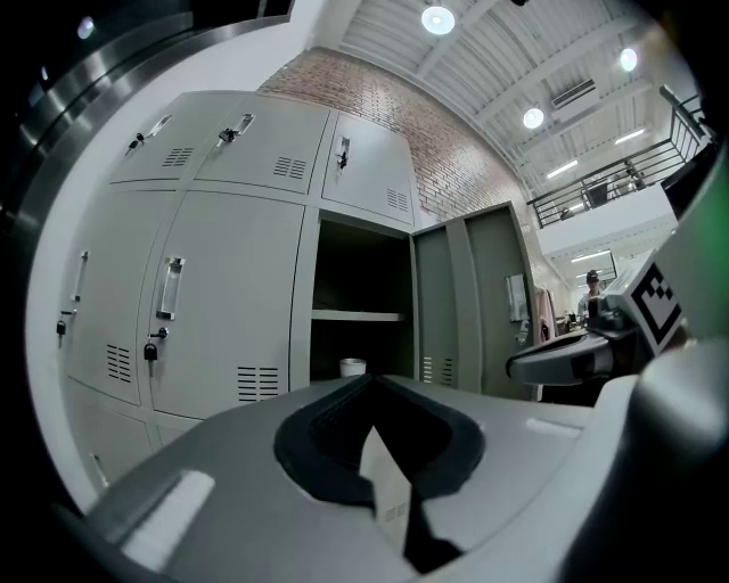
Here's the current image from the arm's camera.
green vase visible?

No

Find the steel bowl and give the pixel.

No steel bowl in view

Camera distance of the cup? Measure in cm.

About 39.6 centimeters

